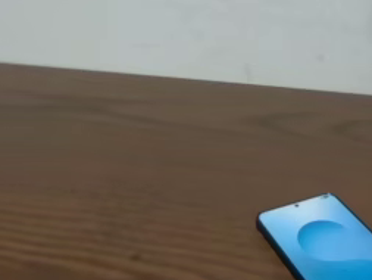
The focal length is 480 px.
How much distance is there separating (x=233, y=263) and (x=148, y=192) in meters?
0.11

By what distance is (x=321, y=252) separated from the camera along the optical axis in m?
0.33

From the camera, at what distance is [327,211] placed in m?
0.37

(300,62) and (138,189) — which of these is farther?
(300,62)

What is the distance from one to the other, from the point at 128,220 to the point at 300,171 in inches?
6.44

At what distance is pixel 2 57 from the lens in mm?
684

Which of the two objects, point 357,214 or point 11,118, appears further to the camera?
point 11,118

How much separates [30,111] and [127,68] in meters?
0.14

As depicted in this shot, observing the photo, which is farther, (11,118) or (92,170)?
(11,118)

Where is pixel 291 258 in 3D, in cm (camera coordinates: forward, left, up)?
(32.8, -7.5, -8.4)

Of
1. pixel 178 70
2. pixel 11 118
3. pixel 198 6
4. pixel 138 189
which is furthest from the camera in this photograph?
pixel 178 70

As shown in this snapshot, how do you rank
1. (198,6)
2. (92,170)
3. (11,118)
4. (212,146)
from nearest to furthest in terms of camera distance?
(92,170)
(212,146)
(11,118)
(198,6)

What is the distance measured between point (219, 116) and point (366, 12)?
0.704 ft

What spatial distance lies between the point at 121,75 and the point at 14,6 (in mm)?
154

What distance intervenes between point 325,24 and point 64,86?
0.33 meters

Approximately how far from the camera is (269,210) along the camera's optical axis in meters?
0.39

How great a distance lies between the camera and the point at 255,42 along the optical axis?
1.946 feet

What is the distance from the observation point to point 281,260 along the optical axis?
33.8 centimetres

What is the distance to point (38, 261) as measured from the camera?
0.35m

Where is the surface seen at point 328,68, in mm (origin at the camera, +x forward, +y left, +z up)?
(589, -180, 90)

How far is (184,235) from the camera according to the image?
368 mm

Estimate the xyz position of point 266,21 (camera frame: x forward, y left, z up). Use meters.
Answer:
(0.577, -0.099, 0.143)

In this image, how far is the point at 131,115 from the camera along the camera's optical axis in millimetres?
545
